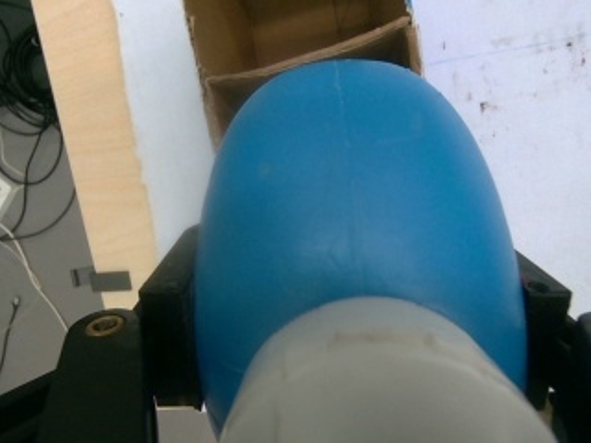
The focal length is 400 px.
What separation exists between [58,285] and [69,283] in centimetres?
3.6

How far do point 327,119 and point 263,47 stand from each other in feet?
0.928

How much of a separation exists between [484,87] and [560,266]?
0.164 metres

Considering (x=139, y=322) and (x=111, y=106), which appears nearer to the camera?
(x=139, y=322)

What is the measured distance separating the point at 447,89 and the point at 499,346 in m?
0.299

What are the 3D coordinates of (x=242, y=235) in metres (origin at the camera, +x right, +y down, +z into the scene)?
(-0.010, 0.003, 0.074)

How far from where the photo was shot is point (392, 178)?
0.073 m

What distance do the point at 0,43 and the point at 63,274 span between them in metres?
0.593

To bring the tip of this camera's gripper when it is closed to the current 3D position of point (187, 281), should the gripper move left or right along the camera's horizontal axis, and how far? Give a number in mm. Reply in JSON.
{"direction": "left", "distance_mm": 32}

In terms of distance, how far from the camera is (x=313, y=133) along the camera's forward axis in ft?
0.255

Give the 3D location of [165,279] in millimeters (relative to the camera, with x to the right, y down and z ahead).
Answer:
(-26, 12, 79)

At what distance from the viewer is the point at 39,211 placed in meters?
1.065

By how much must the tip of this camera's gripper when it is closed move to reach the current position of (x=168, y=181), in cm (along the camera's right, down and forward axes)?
(-12.7, -4.3, 25.5)

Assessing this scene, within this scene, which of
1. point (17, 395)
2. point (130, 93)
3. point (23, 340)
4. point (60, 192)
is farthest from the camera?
point (23, 340)

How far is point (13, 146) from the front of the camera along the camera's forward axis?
1032 mm

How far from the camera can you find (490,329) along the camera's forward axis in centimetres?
7.0

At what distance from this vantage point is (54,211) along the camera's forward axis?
3.478ft

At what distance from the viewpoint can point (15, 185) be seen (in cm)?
105.4

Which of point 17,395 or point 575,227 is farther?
point 575,227

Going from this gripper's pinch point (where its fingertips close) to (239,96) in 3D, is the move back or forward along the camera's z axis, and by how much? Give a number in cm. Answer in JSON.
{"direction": "forward", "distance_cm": 9.0}

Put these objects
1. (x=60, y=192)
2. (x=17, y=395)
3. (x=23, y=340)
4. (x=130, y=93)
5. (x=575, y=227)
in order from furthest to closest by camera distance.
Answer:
(x=23, y=340)
(x=60, y=192)
(x=130, y=93)
(x=575, y=227)
(x=17, y=395)

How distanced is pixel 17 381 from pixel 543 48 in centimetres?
147.1

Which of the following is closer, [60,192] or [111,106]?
[111,106]

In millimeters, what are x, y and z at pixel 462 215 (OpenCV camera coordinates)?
(31, -1, 73)

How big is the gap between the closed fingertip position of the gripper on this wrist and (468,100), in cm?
27.0

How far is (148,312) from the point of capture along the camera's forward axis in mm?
76

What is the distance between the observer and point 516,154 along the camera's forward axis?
1.071 feet
